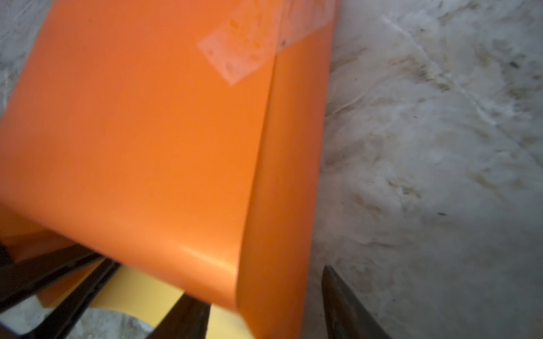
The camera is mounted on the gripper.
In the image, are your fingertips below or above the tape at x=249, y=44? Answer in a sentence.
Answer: In the image, the fingertips are below the tape at x=249, y=44.
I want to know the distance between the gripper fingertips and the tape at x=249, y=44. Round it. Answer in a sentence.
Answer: The Euclidean distance from the gripper fingertips to the tape at x=249, y=44 is 0.09 metres.
